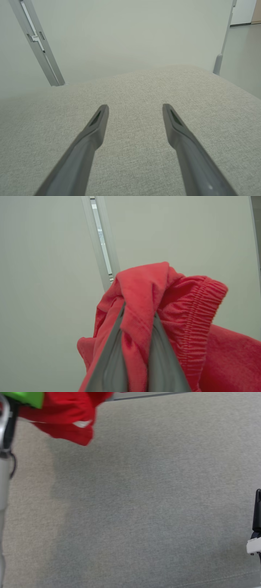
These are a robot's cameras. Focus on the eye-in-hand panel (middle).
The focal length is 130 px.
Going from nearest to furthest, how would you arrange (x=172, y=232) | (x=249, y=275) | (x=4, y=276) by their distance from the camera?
(x=4, y=276) → (x=172, y=232) → (x=249, y=275)

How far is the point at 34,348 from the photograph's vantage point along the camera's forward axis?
1.561 feet

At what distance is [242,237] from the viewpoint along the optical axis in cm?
74.7

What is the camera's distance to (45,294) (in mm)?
476

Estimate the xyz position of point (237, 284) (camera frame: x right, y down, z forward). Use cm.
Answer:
(64.3, -5.8, 76.4)

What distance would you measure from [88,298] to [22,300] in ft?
0.72

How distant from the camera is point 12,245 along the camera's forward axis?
433 millimetres

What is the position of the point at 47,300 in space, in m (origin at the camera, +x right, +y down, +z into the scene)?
(-0.301, 0.023, 0.479)

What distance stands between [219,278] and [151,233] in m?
0.45

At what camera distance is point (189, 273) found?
649 millimetres

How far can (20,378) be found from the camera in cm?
46.6

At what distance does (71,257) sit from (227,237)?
2.689ft

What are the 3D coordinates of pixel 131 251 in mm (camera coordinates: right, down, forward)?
(6, -183, 560)

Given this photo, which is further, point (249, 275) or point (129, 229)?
point (249, 275)

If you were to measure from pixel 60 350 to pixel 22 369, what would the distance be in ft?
0.45

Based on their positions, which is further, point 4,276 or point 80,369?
point 80,369

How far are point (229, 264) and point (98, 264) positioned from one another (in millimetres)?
728

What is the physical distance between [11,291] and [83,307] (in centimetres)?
24.2

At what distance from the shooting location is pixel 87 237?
503 mm

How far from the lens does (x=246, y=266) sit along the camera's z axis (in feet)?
2.55

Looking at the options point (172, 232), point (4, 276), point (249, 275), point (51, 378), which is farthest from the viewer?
point (249, 275)

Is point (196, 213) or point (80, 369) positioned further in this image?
point (196, 213)

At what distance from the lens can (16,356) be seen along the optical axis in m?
0.46
